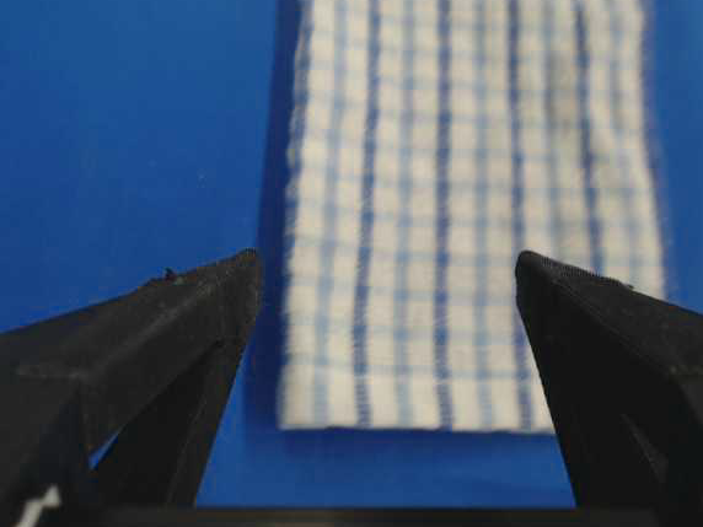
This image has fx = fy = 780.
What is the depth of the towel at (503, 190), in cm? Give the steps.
True size ≈ 13.7 cm
Endpoints: (287, 187), (655, 193)
Size in the image = √((655 - 287)² + (193 - 187)²) = 368 px
Depth = focal length × true size / size in the image = 780 × 13.7 / 368 = 29.0 cm
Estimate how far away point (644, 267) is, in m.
0.283
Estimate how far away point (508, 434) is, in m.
0.262
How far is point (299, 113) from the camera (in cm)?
27.7
